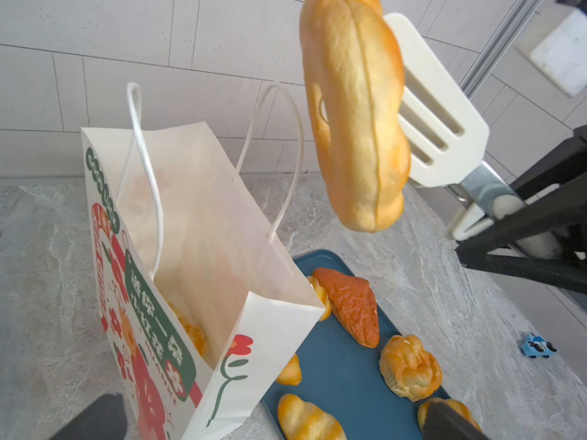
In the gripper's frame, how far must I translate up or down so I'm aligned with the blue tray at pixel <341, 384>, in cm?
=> down: 32.0
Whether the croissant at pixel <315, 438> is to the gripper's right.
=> Yes
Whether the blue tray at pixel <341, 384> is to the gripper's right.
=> Yes
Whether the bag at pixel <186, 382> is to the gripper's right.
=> No
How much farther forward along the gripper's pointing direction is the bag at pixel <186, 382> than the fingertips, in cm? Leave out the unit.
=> 8.4
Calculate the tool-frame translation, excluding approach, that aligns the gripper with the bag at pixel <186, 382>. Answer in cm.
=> left: 5.5 and down: 9.1
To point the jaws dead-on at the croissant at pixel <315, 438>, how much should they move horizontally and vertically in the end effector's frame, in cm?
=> right: 5.1 and down: 29.9
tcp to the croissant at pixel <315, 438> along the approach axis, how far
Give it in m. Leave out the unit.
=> 0.176
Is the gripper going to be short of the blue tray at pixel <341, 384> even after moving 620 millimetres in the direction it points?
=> No
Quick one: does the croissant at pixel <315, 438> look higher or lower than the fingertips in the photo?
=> Lower
